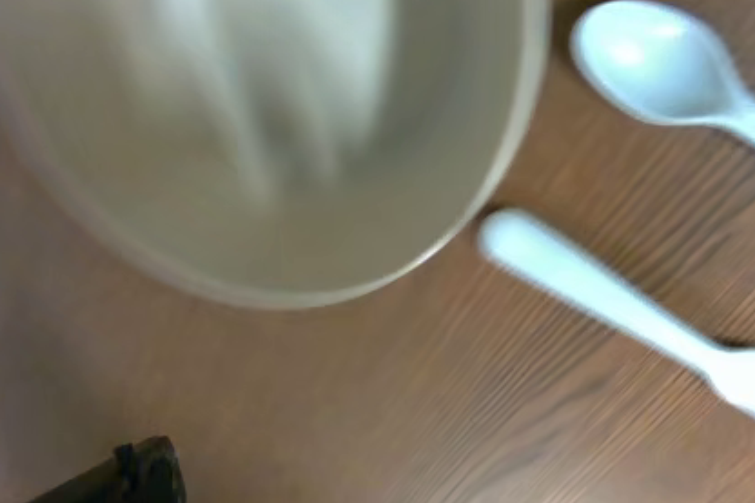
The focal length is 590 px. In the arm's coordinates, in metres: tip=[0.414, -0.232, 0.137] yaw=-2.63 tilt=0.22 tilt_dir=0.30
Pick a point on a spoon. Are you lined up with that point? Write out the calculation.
Spoon: pixel (654, 59)
Spot straight below the gripper: (548, 206)
Error right in the image ≈ 0.033 m
Error up in the image ≈ 0.056 m
Image right, in the arm's axes = (cos(yaw), sin(yaw)) = (cos(-2.63), sin(-2.63)) = (-0.872, -0.490)
Image up, in the arm's axes = (-sin(yaw), cos(yaw)) = (0.490, -0.872)
Move = error right * image right + error up * image up = 0.033 * (-0.872, -0.490) + 0.056 * (0.490, -0.872) = (-0.001, -0.065) m
Target = tip + move = (0.414, -0.232) + (-0.001, -0.065) = (0.413, -0.297) m
Length of the move = sqrt((-0.001)^2 + (-0.065)^2) = 0.065 m
Lined up (within 0.02 m)? 0.065 >= 0.02, so no
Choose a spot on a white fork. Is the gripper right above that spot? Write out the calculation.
White fork: pixel (754, 380)
Spot straight below the gripper: (548, 206)
Error right in the image ≈ 0.085 m
Error up in the image ≈ -0.063 m
Image right, in the arm's axes = (cos(yaw), sin(yaw)) = (cos(-2.63), sin(-2.63)) = (-0.872, -0.490)
Image up, in the arm's axes = (-sin(yaw), cos(yaw)) = (0.490, -0.872)
Move = error right * image right + error up * image up = 0.085 * (-0.872, -0.490) + (-0.063) * (0.490, -0.872) = (-0.105, 0.013) m
Target = tip + move = (0.414, -0.232) + (-0.105, 0.013) = (0.309, -0.219) m
Length of the move = sqrt((-0.105)^2 + 0.013^2) = 0.106 m
Lined up (within 0.02 m)? 0.106 >= 0.02, so no
